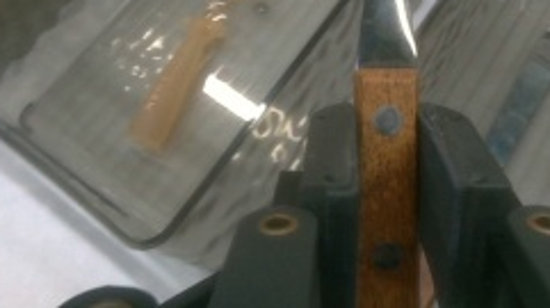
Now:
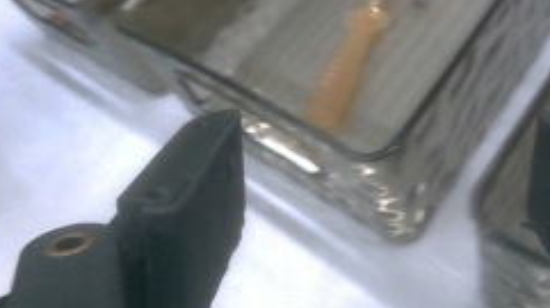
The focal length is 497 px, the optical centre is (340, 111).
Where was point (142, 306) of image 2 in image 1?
on the gripper
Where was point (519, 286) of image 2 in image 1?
out of view
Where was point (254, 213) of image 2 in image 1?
[77, 236]
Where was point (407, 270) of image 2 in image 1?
hidden
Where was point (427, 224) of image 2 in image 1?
hidden
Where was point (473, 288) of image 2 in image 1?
out of view
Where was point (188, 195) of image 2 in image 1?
on the gripper
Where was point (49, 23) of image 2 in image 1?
out of view
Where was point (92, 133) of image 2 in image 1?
out of view
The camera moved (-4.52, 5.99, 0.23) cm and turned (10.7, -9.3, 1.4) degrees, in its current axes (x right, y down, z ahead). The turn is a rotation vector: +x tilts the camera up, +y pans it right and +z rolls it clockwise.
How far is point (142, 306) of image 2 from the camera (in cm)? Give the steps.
Same point in image 1: it moves with the camera, so can't triangulate
Depth: about 6.8 cm
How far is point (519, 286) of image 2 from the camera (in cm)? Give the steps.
Same point in image 1: out of view, so can't triangulate
Depth: about 15.3 cm
